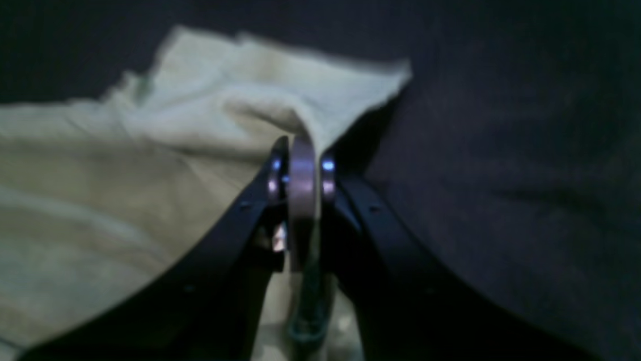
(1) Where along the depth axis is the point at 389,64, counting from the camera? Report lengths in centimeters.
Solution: Roughly 21.2 cm.
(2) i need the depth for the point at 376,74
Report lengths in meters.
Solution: Roughly 0.210 m.
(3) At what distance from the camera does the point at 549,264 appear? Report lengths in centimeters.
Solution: Roughly 19.6 cm.
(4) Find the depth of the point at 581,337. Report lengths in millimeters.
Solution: Roughly 192 mm.
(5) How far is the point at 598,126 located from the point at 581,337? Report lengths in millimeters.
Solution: Roughly 130 mm.
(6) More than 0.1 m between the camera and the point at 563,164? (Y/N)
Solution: Y.
